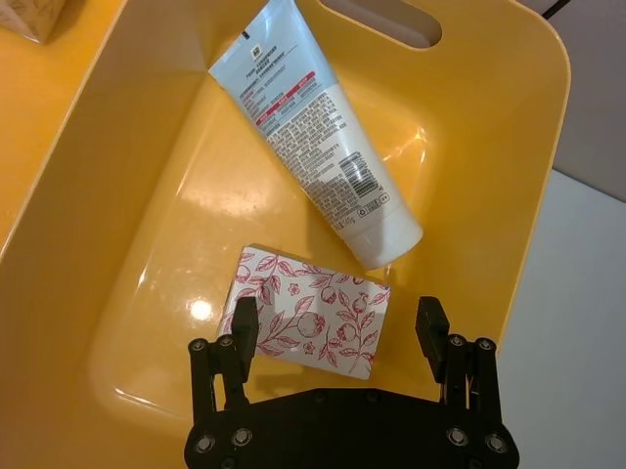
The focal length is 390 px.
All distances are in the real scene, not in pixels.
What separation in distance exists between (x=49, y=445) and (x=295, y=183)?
20.9 cm

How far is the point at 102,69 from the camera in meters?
0.157

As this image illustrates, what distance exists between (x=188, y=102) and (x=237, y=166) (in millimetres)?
53

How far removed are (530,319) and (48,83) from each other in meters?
0.397

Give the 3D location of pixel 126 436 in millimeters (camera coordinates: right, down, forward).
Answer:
(-115, 123, 232)

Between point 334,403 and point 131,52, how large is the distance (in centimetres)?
17.0

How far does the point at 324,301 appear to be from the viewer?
24.2 cm

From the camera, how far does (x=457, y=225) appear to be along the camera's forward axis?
0.242 meters

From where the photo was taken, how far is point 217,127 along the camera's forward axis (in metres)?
0.275

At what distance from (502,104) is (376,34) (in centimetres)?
8.7

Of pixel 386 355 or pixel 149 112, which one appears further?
pixel 386 355

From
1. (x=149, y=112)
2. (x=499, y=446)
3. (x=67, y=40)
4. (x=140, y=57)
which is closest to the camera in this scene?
(x=499, y=446)

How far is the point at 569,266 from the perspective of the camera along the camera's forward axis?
1.035 ft

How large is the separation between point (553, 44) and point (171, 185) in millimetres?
239

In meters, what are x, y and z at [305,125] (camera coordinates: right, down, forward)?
(-0.006, -0.066, 0.233)

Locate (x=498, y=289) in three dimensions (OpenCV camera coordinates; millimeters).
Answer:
(88, 27, 184)

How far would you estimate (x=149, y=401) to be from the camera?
26.4 cm

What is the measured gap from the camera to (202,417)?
0.397 ft

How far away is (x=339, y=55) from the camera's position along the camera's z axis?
266 millimetres

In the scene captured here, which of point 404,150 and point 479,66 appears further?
point 404,150

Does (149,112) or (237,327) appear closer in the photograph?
(237,327)

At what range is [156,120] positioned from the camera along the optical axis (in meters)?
0.223

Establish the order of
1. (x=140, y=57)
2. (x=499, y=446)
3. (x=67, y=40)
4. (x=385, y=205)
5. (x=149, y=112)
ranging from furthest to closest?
(x=67, y=40) → (x=385, y=205) → (x=149, y=112) → (x=140, y=57) → (x=499, y=446)
